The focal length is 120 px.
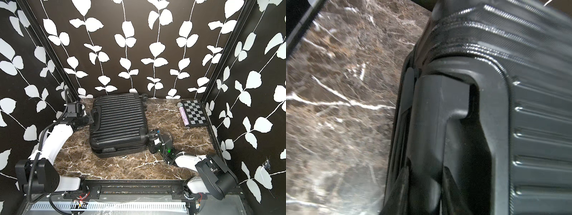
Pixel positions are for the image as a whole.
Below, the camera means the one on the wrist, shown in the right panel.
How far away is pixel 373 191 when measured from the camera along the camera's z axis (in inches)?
9.06

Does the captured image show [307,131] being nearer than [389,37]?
Yes

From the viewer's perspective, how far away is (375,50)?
0.928 ft

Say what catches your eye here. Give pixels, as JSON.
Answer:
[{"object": "zippers", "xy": [397, 111]}]

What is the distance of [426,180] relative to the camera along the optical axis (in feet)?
0.254

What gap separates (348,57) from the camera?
0.849 feet

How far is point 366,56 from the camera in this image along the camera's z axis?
0.272 m

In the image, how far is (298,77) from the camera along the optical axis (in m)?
0.220

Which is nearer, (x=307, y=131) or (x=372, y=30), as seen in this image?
(x=307, y=131)

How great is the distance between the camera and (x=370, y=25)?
29.1 cm

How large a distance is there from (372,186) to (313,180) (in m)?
0.100

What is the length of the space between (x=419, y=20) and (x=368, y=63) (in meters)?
0.199

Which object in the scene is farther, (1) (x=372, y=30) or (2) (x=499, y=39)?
(1) (x=372, y=30)

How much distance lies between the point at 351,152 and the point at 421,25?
0.349 m

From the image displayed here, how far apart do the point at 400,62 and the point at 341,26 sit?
0.507 feet

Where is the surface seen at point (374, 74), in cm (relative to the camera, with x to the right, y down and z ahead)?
(-12.8, -7.1, 27.0)

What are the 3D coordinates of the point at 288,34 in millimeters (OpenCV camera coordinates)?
(-304, -148, 239)

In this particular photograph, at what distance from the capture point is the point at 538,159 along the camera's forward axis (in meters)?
0.116
